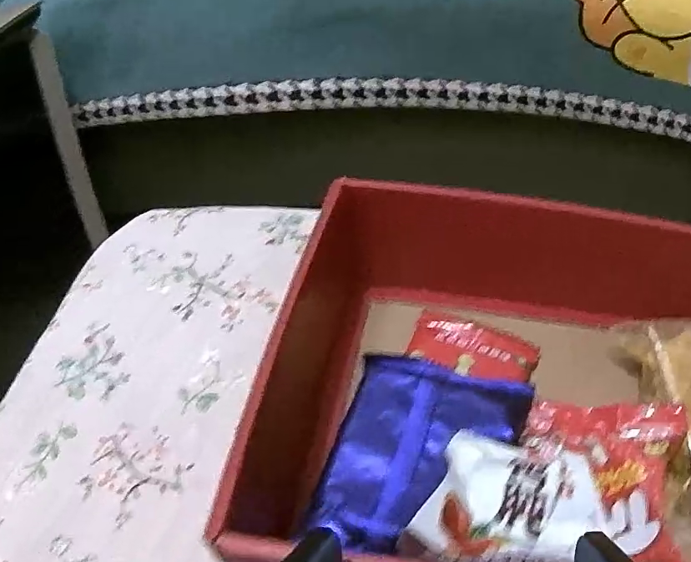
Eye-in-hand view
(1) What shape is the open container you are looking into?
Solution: It looks like a rectangular box with straight sides.
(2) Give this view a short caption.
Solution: Snack packets in an open box
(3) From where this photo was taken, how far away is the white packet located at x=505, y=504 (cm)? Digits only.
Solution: 18.5
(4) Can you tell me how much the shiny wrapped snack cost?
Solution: No, I can't tell its price from what I see.
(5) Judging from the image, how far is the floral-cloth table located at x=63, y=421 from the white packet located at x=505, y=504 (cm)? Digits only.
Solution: 22.3
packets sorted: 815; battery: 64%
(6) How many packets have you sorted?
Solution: 815 packets
